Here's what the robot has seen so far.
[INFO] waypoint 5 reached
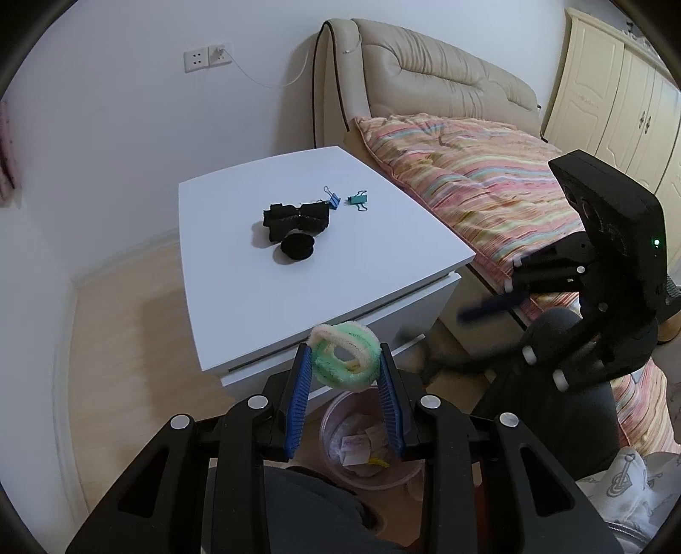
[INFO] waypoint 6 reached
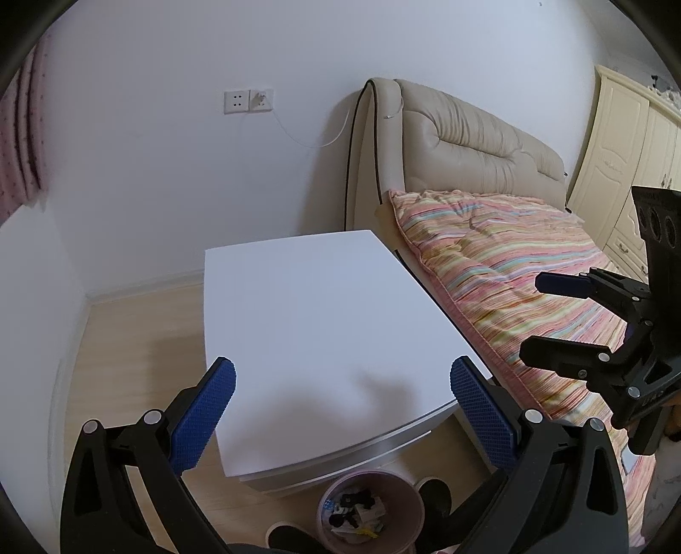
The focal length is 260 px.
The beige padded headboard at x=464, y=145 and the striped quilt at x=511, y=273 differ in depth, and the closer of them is the striped quilt.
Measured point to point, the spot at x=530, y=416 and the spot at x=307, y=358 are 26.8 cm apart.
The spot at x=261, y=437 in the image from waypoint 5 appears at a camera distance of 6.6 cm.
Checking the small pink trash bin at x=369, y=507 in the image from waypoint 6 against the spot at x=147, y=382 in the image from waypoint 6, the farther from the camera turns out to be the spot at x=147, y=382 in the image from waypoint 6.
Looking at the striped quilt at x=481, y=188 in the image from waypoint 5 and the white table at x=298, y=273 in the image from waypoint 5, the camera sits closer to the white table.
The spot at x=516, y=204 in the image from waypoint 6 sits 90.1 cm from the camera.
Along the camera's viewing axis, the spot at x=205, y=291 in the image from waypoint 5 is 24.8 cm out.
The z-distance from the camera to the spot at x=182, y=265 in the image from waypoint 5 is 26.9 cm.
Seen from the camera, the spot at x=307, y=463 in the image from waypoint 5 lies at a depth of 52.0 cm.
